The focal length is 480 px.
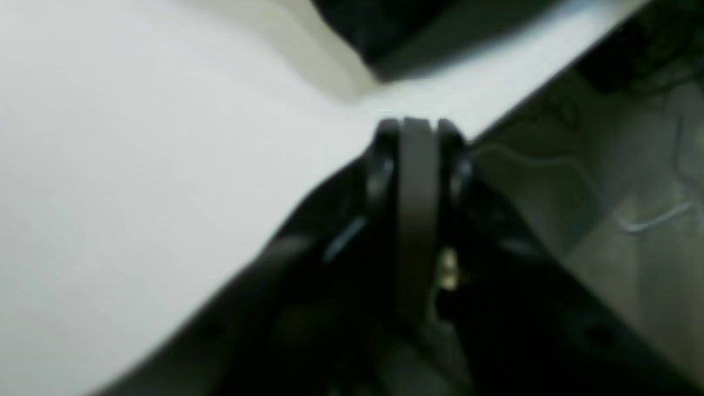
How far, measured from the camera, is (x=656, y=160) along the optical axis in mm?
920

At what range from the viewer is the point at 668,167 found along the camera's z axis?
0.928m

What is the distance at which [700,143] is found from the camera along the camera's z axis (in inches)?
37.01

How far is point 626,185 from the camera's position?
0.910m

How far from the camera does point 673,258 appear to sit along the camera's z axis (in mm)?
945
